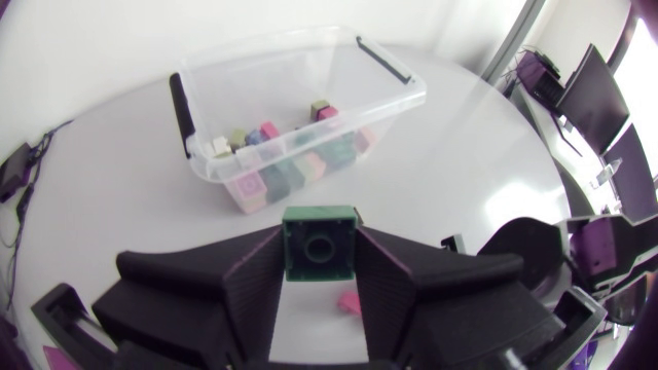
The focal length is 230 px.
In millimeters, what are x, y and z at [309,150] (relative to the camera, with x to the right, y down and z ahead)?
(-10, -18, 245)

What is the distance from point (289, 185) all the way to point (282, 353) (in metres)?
0.230

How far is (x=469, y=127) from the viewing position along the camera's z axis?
1.727 ft

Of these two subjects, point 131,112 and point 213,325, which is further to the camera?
point 131,112

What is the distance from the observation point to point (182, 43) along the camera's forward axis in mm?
422

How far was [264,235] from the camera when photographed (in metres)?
0.078

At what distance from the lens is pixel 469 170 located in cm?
44.3

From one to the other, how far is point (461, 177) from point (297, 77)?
379 millimetres

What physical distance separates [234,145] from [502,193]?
1.892 ft

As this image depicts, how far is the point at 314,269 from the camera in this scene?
0.096 m

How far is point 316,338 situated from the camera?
9.58 inches

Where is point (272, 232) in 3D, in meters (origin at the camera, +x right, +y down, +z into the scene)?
(-0.017, 0.024, 0.083)

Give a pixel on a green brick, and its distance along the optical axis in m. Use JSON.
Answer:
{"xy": [321, 245], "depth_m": 0.095}

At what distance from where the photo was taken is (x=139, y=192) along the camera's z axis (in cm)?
30.5

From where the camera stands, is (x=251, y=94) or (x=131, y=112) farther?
(x=131, y=112)

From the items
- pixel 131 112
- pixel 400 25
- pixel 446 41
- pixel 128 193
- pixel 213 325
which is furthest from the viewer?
pixel 446 41

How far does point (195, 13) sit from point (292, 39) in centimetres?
29.3

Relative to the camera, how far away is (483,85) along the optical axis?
708mm
